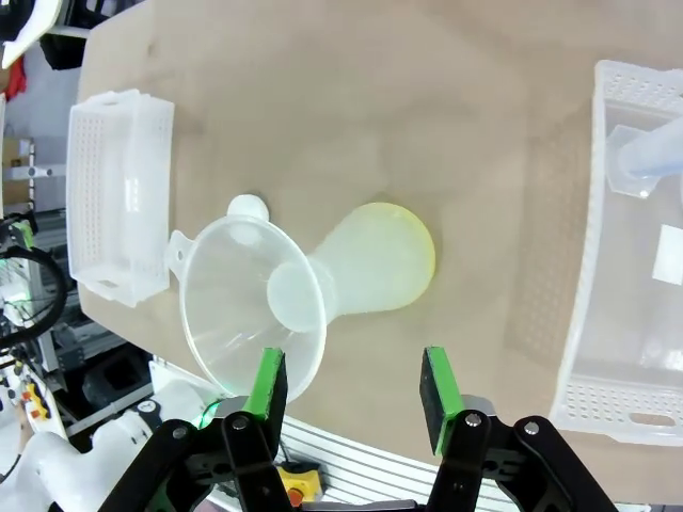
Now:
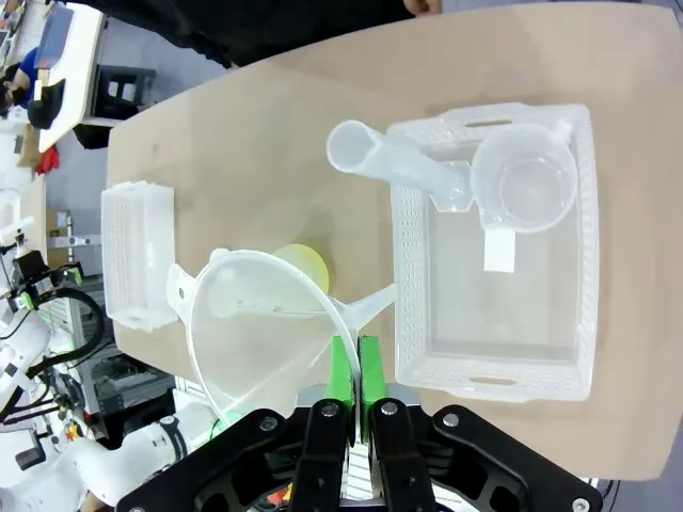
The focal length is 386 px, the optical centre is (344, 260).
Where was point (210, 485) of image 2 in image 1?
on the gripper
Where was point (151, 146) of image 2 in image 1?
[144, 47]
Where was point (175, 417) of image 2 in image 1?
[156, 402]
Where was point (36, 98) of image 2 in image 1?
[4, 3]
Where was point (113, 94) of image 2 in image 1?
[92, 8]
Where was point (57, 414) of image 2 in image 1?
[13, 369]
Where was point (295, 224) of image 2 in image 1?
[382, 171]
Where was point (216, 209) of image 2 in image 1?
[242, 136]
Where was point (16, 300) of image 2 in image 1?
out of view
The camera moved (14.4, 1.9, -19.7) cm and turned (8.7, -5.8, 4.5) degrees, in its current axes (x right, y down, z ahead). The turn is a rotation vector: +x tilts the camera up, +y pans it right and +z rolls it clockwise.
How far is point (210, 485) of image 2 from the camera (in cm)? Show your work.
Same point in image 1: it moves with the camera, so can't triangulate
Depth ~ 7.8 cm
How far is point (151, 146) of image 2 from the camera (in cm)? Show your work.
Same point in image 1: (144, 47)
Lens distortion: too large to triangulate
Depth ~ 76.0 cm
